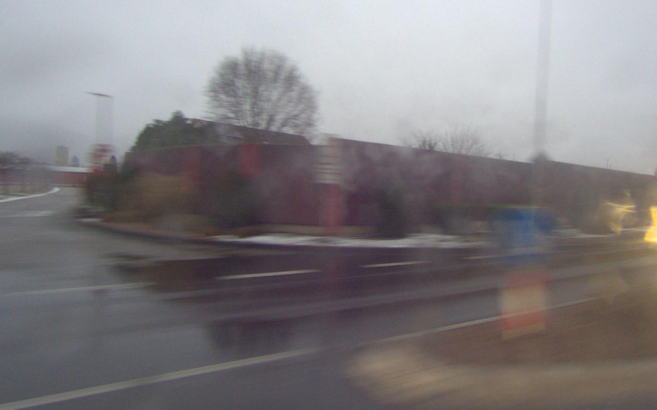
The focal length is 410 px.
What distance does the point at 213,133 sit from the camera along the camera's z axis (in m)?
43.7

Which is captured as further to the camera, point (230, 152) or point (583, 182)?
point (583, 182)

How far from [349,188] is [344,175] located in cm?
50

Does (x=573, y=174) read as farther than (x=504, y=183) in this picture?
Yes

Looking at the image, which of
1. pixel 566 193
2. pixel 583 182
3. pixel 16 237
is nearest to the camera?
pixel 16 237

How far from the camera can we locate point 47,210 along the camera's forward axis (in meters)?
26.1

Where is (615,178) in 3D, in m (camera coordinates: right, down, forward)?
(18.33, -1.66, 24.92)

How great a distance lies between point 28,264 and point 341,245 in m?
6.58

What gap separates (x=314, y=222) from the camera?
13.8 meters

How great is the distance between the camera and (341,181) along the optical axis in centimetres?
1354

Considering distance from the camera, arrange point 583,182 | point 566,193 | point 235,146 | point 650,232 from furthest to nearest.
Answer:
1. point 566,193
2. point 583,182
3. point 650,232
4. point 235,146

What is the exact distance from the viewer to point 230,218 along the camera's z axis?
12.8 meters

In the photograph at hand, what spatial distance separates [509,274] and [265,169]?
888cm

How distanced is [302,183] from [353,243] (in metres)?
3.48

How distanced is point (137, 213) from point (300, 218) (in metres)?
5.99

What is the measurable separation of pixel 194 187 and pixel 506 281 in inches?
452

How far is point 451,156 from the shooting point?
1644 centimetres

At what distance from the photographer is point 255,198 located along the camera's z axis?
13.2 m

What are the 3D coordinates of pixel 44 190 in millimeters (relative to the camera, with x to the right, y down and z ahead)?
(-17070, -867, 26088)

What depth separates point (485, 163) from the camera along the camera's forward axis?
57.9 ft

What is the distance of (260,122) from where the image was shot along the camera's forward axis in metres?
34.4

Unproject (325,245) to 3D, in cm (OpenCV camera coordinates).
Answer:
(-6, 103, 1092)

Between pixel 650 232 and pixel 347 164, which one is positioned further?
pixel 650 232
